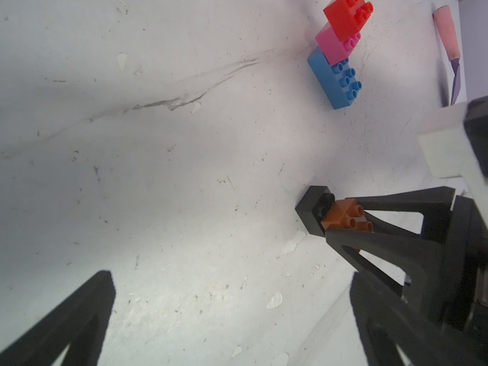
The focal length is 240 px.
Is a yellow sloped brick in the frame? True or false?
false
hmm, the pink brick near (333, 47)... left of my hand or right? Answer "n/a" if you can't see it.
right
